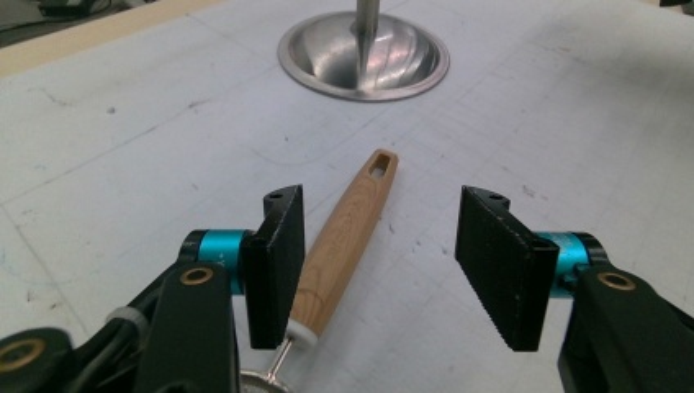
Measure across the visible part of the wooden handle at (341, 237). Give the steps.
Physical size ≈ 2.2 cm
Edge pixels: (323, 229), (364, 249)
Size in the image = √((364 - 323)² + (249 - 229)²) = 46 px
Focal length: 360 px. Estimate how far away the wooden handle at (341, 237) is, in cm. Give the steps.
Depth = focal length · physical size / size in the image = 360 · 2.2 / 46 = 17.2 cm
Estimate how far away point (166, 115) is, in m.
0.246
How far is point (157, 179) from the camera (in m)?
0.210
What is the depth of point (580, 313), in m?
0.064
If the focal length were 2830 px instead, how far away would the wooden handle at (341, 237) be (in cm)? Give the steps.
Depth = focal length · physical size / size in the image = 2830 · 2.2 / 46 = 135.3 cm
